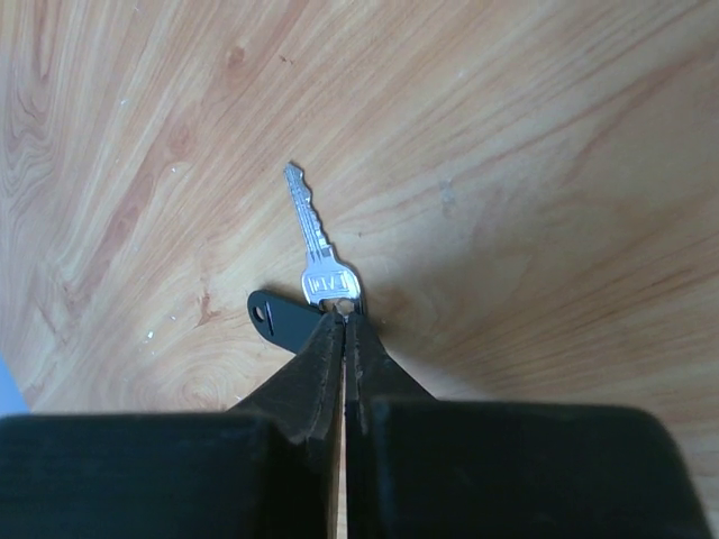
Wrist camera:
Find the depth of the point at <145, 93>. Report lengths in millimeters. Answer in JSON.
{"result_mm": 188}
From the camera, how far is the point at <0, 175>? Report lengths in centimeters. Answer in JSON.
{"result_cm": 35.8}
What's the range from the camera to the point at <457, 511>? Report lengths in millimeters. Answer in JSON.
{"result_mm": 30}
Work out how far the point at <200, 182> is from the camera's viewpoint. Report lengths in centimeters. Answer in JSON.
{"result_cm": 18.3}
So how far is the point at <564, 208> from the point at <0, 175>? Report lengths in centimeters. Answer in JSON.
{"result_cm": 41.3}
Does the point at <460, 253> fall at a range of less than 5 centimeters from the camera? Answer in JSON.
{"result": false}
